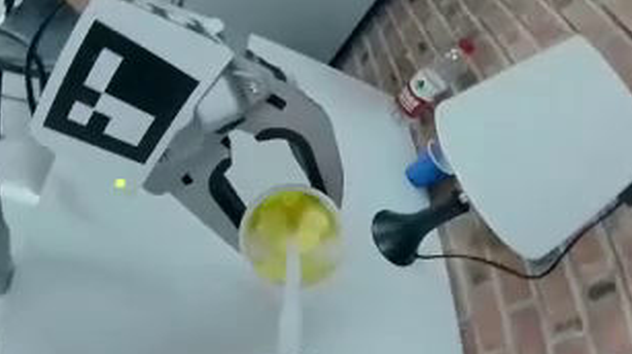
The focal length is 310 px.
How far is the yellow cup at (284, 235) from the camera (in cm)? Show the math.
Real size: about 6.9 cm
Endpoints: (239, 235), (340, 235)
Size in pixels = 340 - 239 = 101 px
Distance = focal length * real size / size in pixels = 310 * 6.9 / 101 = 21.2 cm
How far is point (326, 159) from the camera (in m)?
0.204
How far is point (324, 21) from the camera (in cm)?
81.5
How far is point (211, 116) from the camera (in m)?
0.143
